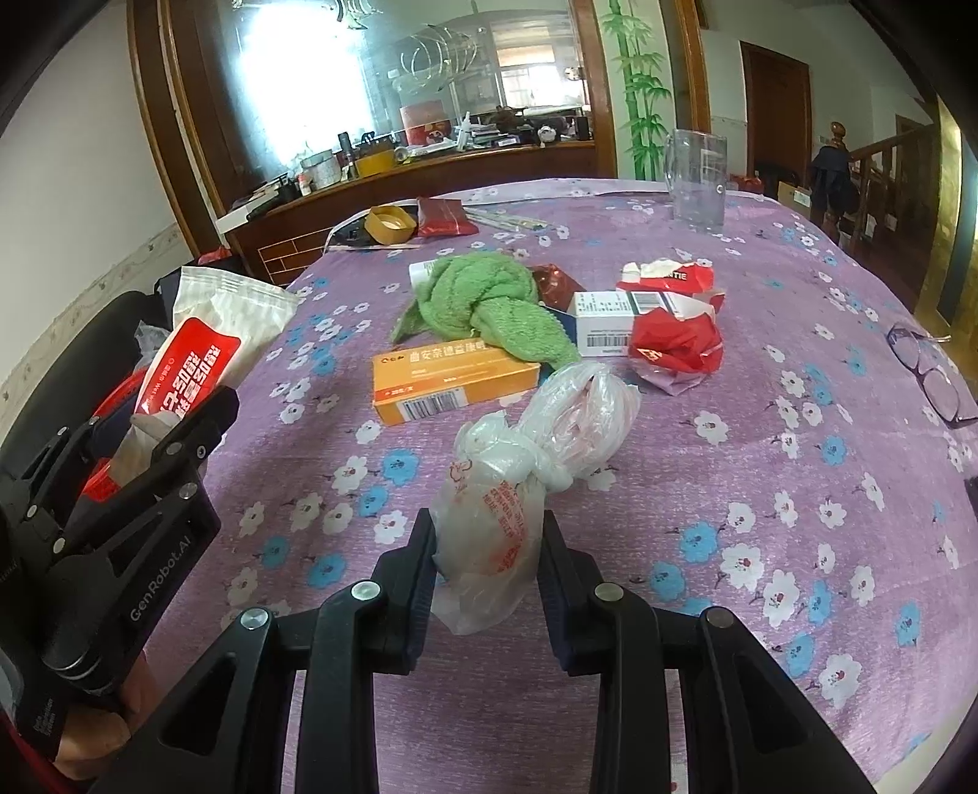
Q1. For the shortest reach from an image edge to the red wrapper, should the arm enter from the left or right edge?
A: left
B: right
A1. B

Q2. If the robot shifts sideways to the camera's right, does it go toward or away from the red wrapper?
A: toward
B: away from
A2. A

